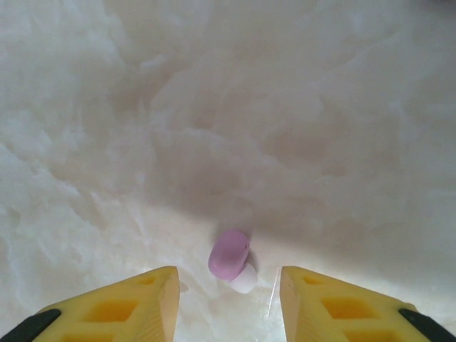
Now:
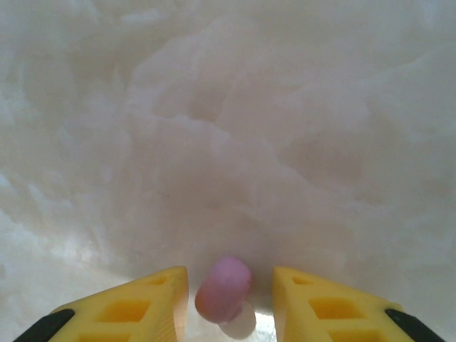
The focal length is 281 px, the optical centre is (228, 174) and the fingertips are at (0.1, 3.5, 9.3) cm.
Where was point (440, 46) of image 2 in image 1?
[370, 46]
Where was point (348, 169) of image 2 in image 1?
[313, 151]
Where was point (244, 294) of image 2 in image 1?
[244, 257]
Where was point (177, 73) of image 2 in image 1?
[181, 97]
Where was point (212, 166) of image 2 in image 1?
[212, 162]
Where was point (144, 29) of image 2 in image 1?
[155, 70]
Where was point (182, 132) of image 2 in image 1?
[189, 140]
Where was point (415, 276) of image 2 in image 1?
[381, 232]
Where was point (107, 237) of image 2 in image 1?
[146, 224]
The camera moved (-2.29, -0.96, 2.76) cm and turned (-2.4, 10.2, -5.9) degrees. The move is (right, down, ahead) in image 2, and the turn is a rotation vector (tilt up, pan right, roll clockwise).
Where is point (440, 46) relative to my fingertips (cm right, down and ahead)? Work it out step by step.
In image 1: (370, 46)
Lens distortion: small
Without the rotation = (370, 46) rotated by (2.4, -10.2, 5.9) degrees = (326, 54)
Shift in x = 326 - 440 = -114 px
Pixels from centre = 326 - 228 = 98 px
Depth = (focal length * move right - pixels from centre * move ahead) / shift = (281 * (-2.29) - 98 * 2.76) / (-114) = (-643.49 - 270.48) / (-114) = -913.97 / (-114) = 8.0 cm
Right of the camera = (x - centre x) * depth / focal length = (440 - 228) * 8.0 / 281 = 6.0 cm
Down from the camera = (y - centre y) * depth / focal length = (46 - 174) * 8.0 / 281 = -3.6 cm
Offset = (right, down, depth) - fingertips = (6.0, -3.6, 8.0) - (0.1, 3.5, 9.3) = (5.9, -7.1, -1.3) cm
Is that point where the fingertips would close? no
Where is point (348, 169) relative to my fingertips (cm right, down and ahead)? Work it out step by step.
In image 1: (313, 151)
Lens distortion: small
Without the rotation = (313, 151) rotated by (2.4, -10.2, 5.9) degrees = (263, 146)
Shift in x = 263 - 348 = -85 px
Pixels from centre = 263 - 228 = 35 px
Depth = (focal length * move right - pixels from centre * move ahead) / shift = (281 * (-2.29) - 35 * 2.76) / (-85) = (-643.49 - 96.6) / (-85) = -740.09 / (-85) = 8.7 cm
Right of the camera = (x - centre x) * depth / focal length = (348 - 228) * 8.7 / 281 = 3.7 cm
Down from the camera = (y - centre y) * depth / focal length = (169 - 174) * 8.7 / 281 = -0.2 cm
Offset = (right, down, depth) - fingertips = (3.7, -0.2, 8.7) - (0.1, 3.5, 9.3) = (3.6, -3.7, -0.6) cm
Is that point where the fingertips would close? no
